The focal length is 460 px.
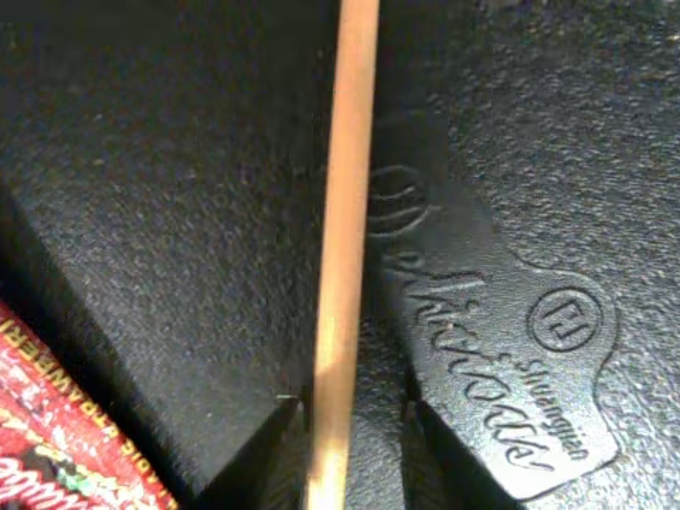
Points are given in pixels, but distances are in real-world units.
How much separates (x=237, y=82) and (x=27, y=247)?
5.2 cm

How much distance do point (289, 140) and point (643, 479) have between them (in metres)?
0.101

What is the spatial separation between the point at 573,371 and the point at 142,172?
0.296 feet

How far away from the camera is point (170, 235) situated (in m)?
0.087

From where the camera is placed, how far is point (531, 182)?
80 millimetres

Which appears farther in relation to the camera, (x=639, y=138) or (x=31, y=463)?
(x=31, y=463)

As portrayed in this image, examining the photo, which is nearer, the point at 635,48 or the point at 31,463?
the point at 635,48

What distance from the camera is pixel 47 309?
0.093 metres

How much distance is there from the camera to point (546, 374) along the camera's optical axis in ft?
0.295

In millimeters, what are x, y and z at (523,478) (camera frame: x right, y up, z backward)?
(39, -48, -97)

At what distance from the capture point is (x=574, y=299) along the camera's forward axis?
85mm

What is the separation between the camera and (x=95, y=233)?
0.288 ft

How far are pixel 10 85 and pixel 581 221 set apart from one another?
103 mm

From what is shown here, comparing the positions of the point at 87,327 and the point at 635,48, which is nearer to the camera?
the point at 635,48

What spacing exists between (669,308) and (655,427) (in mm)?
26

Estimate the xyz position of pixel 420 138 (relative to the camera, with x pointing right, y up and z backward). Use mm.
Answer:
(14, 20, -79)

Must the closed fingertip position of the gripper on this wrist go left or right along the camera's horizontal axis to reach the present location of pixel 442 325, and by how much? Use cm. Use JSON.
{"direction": "right", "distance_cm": 1.7}

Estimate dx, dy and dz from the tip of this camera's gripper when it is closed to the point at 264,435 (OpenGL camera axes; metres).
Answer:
(-0.015, 0.005, 0.020)

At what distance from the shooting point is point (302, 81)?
0.255 feet

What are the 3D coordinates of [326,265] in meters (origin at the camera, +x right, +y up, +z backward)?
(-0.002, -0.002, -0.081)

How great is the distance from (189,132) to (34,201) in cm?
3.3

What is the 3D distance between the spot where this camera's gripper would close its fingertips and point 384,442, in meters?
0.009

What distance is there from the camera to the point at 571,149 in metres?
0.077

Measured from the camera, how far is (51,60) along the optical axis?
0.260ft
